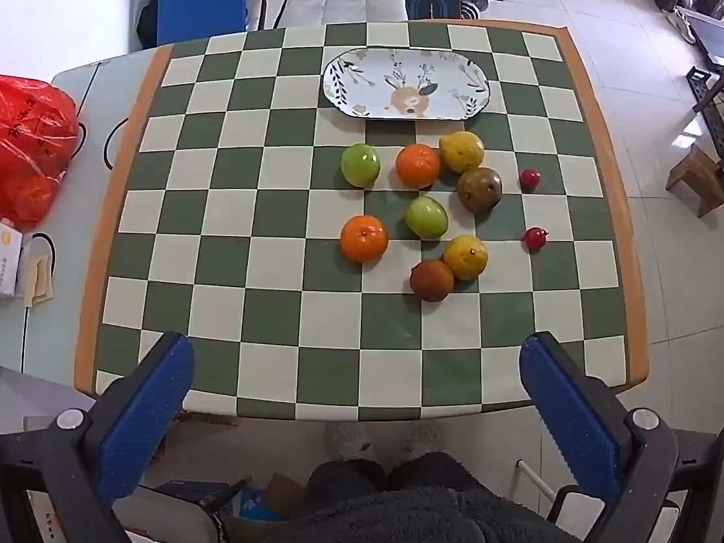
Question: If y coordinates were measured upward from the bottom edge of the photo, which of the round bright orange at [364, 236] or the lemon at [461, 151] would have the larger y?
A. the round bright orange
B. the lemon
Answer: B

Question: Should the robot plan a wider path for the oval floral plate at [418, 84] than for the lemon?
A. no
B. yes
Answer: B

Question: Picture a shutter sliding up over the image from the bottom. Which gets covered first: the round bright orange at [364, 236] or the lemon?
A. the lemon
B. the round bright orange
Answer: B

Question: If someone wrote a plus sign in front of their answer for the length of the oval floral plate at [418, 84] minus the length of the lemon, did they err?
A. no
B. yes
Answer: A

